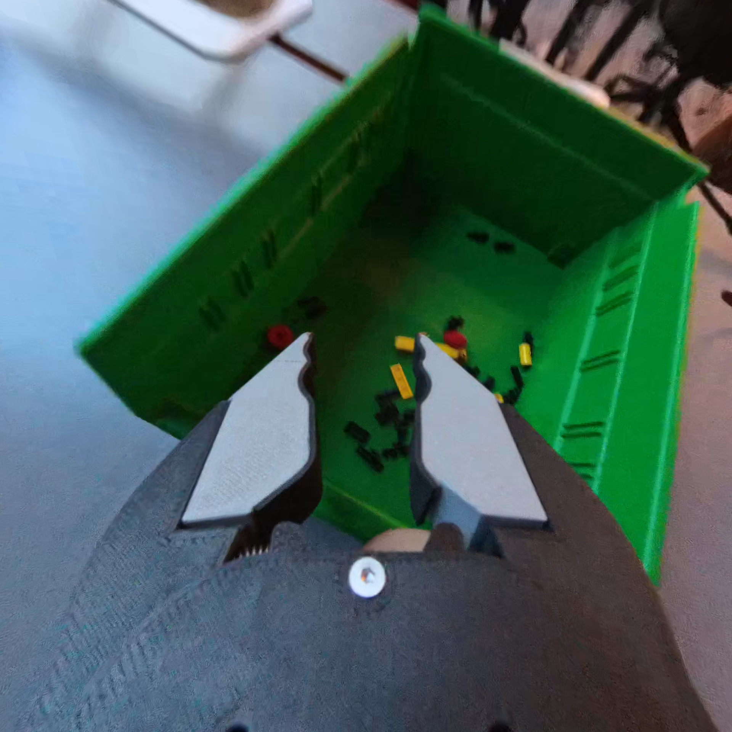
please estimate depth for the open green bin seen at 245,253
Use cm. 15.0
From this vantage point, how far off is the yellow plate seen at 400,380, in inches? 8.6
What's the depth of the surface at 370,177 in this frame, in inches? 9.4
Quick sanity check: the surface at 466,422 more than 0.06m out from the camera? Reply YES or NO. YES
